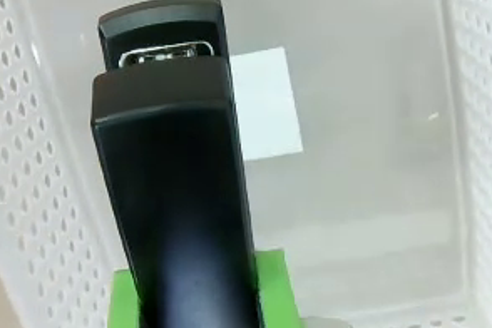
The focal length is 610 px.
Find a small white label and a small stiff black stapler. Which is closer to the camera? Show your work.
Small white label: pixel (266, 116), depth ≈ 27.1 cm
Small stiff black stapler: pixel (163, 104), depth ≈ 10.7 cm
Depths: 10.7 < 27.1
Closer: small stiff black stapler
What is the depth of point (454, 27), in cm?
23.8
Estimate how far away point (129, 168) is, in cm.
11.2
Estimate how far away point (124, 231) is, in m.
0.119
